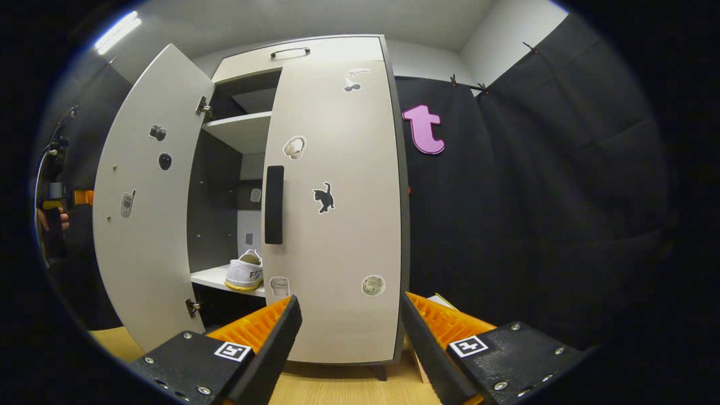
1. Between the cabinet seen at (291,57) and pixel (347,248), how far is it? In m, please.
about 0.570m
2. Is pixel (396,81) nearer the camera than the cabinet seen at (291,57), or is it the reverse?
the cabinet seen at (291,57)
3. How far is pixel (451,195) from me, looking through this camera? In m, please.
about 0.861m
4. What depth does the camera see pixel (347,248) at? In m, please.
about 0.366m
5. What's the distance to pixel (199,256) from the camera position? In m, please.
about 0.451m
